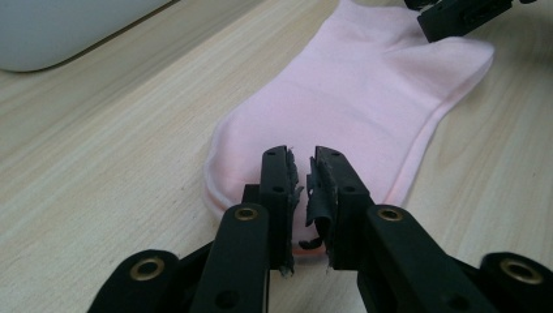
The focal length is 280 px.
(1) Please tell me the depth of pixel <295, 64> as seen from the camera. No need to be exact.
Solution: 17 cm.
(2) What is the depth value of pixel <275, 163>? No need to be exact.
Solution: 9 cm.
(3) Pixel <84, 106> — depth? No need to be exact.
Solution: 15 cm.
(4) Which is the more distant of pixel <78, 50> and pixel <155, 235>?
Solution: Pixel <78, 50>.
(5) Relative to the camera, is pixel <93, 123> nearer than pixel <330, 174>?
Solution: No.
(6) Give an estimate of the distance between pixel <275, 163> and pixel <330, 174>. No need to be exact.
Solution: 2 cm.
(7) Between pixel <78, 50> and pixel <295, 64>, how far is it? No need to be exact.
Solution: 12 cm.
